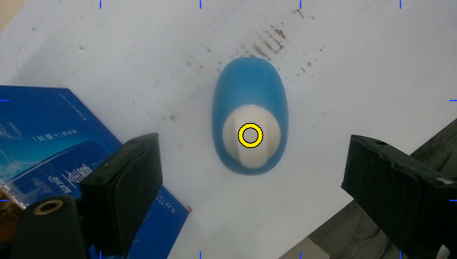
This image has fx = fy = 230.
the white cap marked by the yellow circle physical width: 32 mm.
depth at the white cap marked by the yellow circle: 124 mm.
